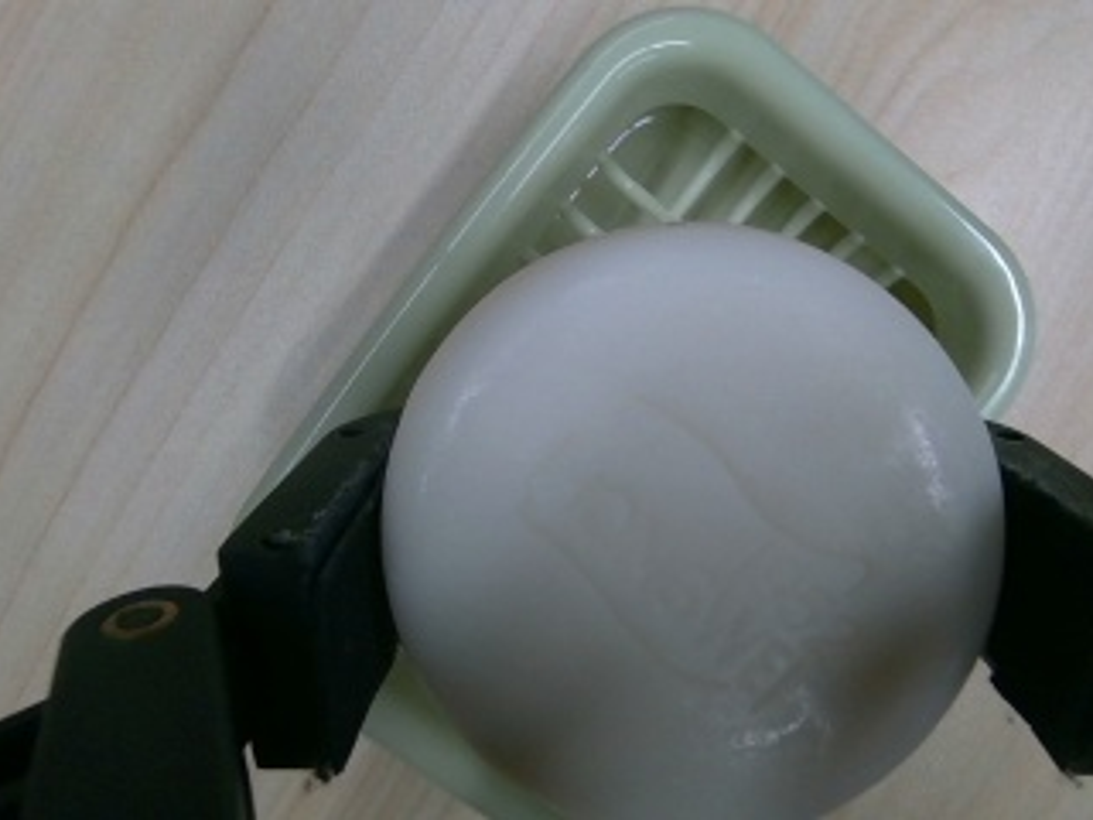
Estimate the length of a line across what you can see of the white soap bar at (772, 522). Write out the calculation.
Physical size: about 6.3 cm
Edge pixels: (384, 522), (999, 522)
Apparent size = 999 - 384 = 615 px
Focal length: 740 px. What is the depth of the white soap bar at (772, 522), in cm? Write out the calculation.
Distance from the camera = focal length * physical size / apparent size = 740 * 6.3 / 615 = 7.6 cm
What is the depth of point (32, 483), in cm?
14.1
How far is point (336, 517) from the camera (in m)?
0.07
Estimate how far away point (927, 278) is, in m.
0.12
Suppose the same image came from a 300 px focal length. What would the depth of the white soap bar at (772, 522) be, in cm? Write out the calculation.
Distance from the camera = focal length * physical size / apparent size = 300 * 6.3 / 615 = 3.1 cm
